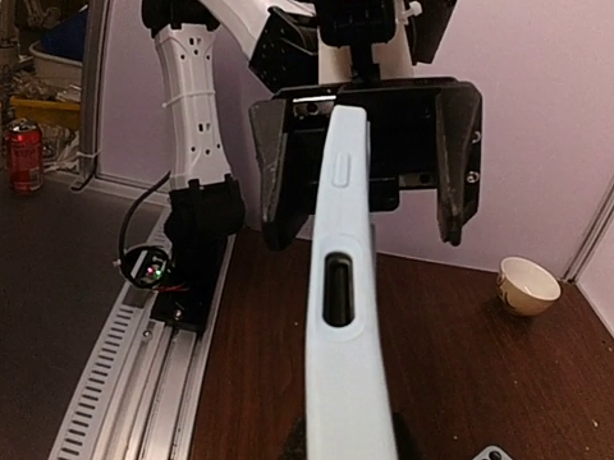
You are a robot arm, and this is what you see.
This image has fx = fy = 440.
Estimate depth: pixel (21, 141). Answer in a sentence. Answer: It's roughly 57.8 cm from the lens.
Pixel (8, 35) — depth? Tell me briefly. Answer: Roughly 96.0 cm.
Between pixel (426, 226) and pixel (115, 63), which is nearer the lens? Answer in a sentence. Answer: That would be pixel (115, 63).
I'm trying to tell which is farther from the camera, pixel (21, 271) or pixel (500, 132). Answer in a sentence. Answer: Pixel (500, 132) is farther.
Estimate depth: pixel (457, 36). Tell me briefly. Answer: About 60.7 cm from the camera.
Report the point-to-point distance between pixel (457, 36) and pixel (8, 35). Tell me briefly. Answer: 118.5 cm
